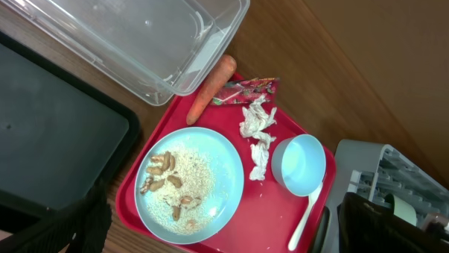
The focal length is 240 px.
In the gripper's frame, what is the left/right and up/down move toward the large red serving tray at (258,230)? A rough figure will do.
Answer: right 65 mm, then down 326 mm
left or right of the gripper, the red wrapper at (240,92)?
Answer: right
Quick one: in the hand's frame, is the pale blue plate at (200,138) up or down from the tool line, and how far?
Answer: down 135 mm
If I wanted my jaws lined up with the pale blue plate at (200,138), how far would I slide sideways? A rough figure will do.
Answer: left 41 mm
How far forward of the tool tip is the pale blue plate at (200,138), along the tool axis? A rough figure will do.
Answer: around 279 mm
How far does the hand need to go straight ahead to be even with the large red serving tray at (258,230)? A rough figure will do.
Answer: around 254 mm
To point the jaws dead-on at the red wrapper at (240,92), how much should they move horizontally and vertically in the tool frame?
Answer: right 28 mm, then down 76 mm
